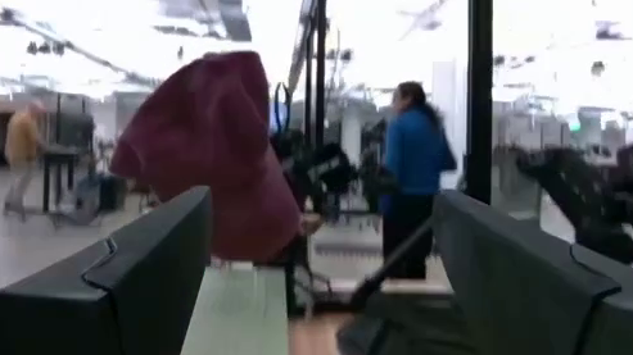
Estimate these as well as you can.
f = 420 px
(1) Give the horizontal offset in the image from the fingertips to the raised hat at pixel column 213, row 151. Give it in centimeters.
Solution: Estimate: 8.1 centimeters to the left.
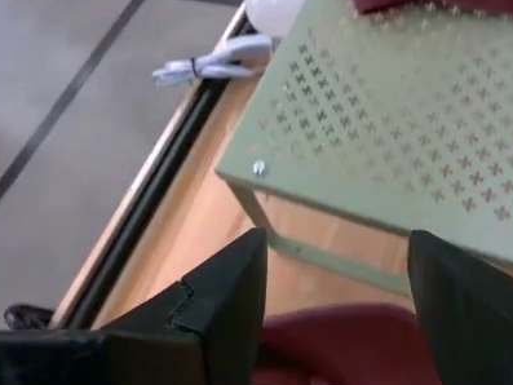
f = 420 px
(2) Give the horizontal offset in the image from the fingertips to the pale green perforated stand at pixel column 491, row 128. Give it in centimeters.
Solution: Estimate: 9.5 centimeters to the right.
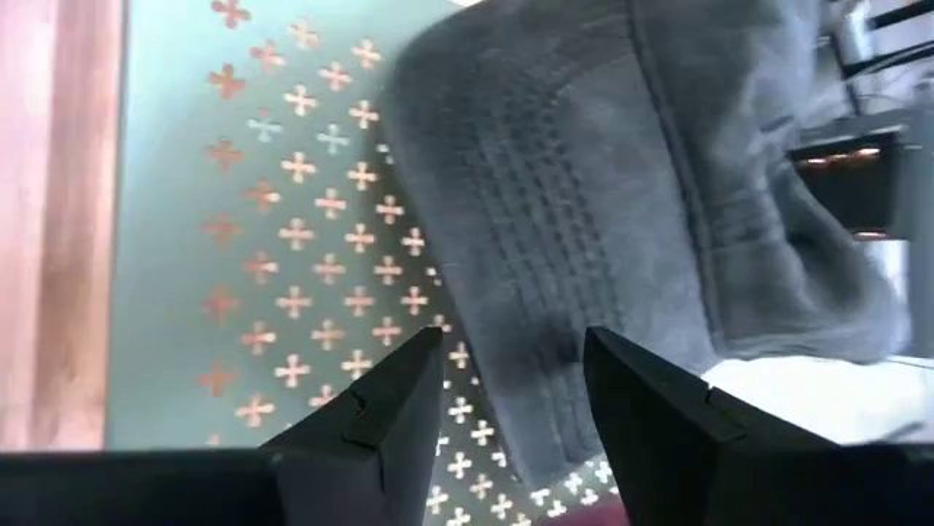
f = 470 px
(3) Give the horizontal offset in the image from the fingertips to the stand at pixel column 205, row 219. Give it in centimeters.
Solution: Estimate: 6.7 centimeters to the left.
